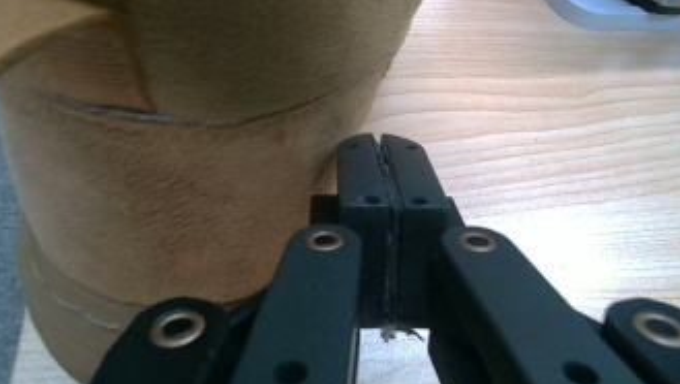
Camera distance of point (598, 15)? 28.3 cm
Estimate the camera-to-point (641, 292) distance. 18.0 cm
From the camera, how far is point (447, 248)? 7.5 cm
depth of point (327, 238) 8.1 cm
